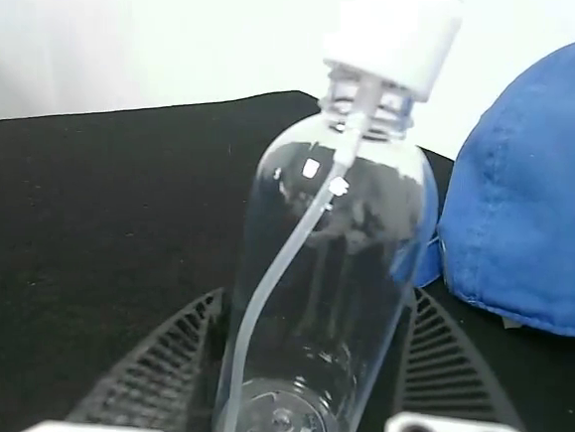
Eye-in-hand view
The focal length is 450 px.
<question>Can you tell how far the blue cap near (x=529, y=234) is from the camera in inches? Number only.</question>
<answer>7.0</answer>
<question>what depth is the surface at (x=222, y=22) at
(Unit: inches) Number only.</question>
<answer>23.9</answer>
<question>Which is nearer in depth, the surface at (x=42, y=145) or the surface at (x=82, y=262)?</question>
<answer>surface at (x=82, y=262)</answer>
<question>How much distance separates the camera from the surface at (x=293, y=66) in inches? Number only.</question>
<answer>21.6</answer>
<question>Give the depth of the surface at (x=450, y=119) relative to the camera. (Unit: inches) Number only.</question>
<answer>15.6</answer>
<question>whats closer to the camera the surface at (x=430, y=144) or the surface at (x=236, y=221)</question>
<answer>surface at (x=236, y=221)</answer>
